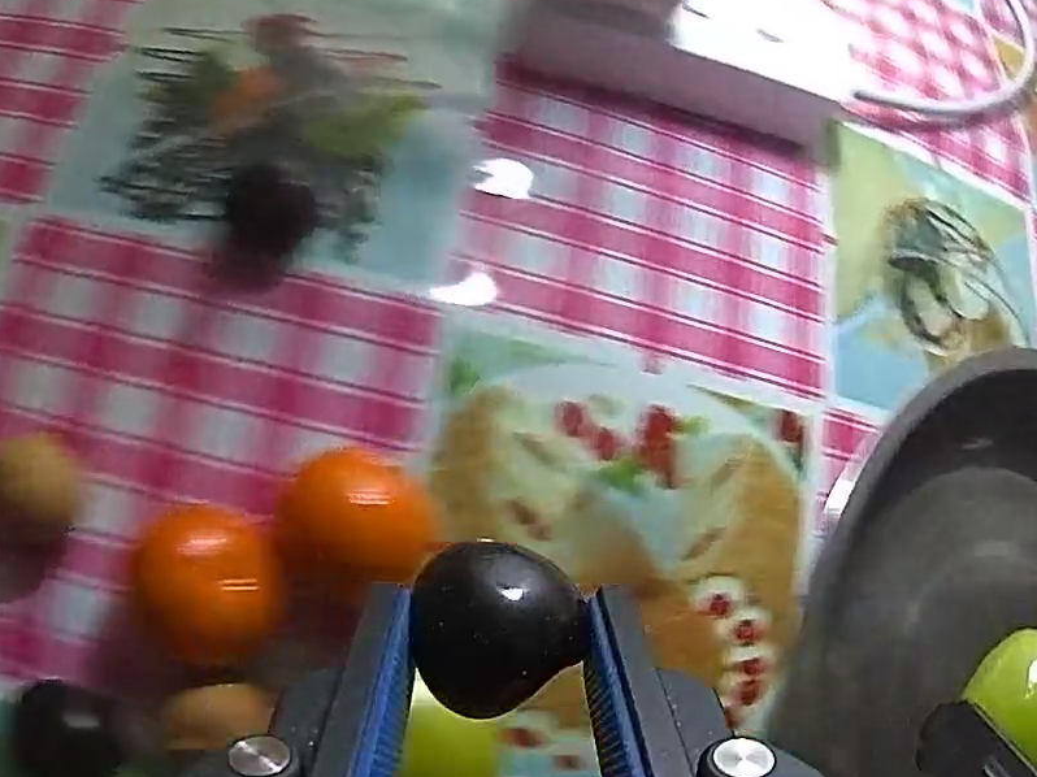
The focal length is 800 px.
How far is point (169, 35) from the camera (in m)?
0.217
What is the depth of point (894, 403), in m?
0.239
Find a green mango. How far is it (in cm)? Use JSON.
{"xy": [445, 763], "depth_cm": 14.8}
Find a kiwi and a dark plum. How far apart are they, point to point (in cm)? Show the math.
Kiwi: pixel (35, 486), depth ≈ 15.6 cm
Dark plum: pixel (497, 629), depth ≈ 10.9 cm
Difference across the image ≈ 10.3 cm
Depth difference = 15.6 − 10.9 = 4.7 cm
Distance = √(difference across the image² + depth difference²) = √(10.3² + 4.7²) = 11.3 cm
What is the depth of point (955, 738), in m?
0.134
